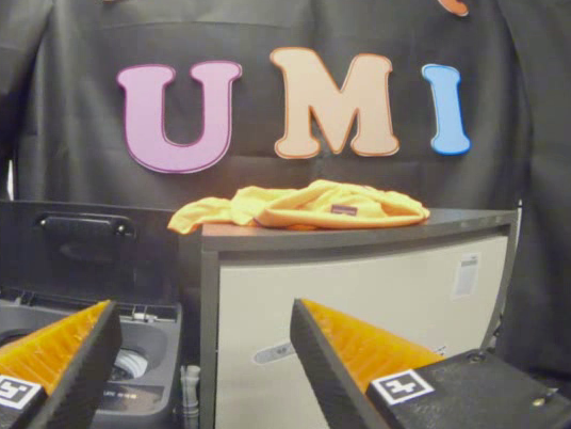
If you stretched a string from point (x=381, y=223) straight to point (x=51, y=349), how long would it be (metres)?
0.279
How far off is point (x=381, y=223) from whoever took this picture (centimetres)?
31.3
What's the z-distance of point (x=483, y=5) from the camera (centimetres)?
90.0
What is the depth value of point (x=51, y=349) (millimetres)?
92
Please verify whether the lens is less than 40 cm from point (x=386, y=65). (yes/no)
no
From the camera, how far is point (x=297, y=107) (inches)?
29.9
